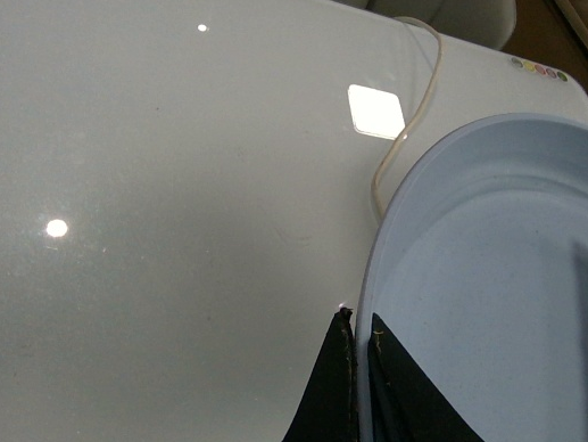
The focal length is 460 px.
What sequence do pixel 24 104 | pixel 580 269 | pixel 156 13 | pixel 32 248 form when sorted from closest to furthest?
pixel 580 269
pixel 32 248
pixel 24 104
pixel 156 13

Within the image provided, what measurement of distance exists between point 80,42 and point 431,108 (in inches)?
16.92

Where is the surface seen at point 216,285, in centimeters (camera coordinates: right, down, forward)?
(-6.2, 5.2, 37.0)

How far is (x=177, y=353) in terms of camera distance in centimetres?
33.3

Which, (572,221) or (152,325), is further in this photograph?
(152,325)

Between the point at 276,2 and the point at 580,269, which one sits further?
the point at 276,2

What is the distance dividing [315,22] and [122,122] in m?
0.325

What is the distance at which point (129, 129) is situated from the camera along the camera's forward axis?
421mm

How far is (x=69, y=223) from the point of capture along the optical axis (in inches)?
13.95

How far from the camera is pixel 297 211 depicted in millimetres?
439

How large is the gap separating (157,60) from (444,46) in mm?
455

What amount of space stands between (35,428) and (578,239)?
31.4 centimetres

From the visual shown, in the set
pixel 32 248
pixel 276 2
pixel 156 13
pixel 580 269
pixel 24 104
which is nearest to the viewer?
pixel 580 269

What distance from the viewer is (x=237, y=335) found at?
355 millimetres

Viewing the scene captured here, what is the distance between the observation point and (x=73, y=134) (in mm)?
397

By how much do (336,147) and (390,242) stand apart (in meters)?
0.410

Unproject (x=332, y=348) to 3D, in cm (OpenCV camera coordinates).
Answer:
(0.7, 2.4, 8.5)

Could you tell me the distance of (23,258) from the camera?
0.330m

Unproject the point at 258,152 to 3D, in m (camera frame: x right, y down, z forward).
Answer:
(-0.036, -0.070, 0.461)

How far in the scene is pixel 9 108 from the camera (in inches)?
15.33

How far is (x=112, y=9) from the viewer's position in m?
0.494

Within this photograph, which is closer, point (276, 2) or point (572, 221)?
point (572, 221)

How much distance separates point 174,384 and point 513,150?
27.1cm
